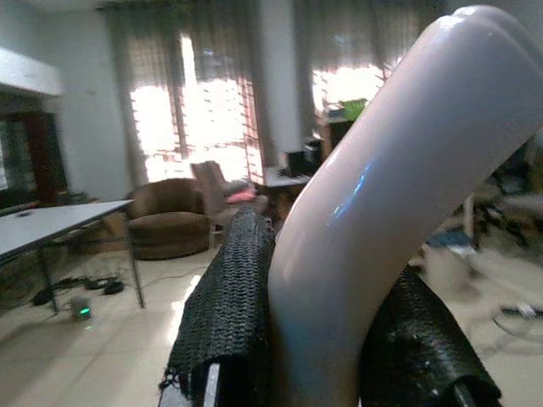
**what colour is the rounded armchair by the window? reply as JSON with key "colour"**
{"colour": "brown"}

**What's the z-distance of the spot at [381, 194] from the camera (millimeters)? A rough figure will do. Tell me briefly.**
The depth is 60 mm.

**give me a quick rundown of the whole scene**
The gripper is holding a glossy, pale, curved object up close to the camera. Behind it is a room with a light tiled floor, a table on the left, an armchair and bright curtained windows. Some cables and small devices are on the floor.

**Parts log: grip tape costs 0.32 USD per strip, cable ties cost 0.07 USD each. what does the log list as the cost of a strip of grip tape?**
Grip tape is listed at 0.32 USD per strip.

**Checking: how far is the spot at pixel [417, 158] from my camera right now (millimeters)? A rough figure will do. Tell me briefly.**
It's 61 mm away.

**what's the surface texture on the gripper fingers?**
woven, mesh-like texture

